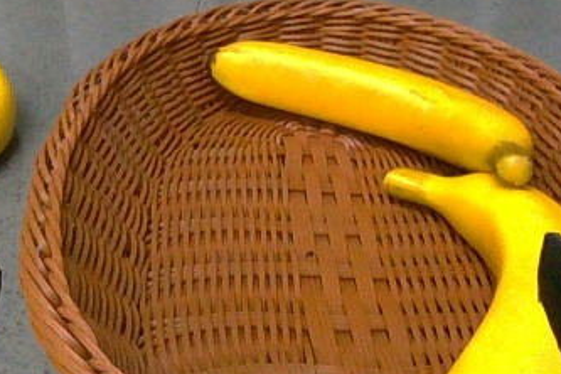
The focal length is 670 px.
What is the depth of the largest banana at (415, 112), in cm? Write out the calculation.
True size ≈ 17.9 cm
Opposite edges: (218, 49), (531, 150)
Apparent size = √((531 − 218)² + (150 − 49)²) = 329 px
Depth = focal length × true size / apparent size = 670 × 17.9 / 329 = 36.5 cm
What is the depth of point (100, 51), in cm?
52.1
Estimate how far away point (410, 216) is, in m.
0.34
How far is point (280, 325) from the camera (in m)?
0.28
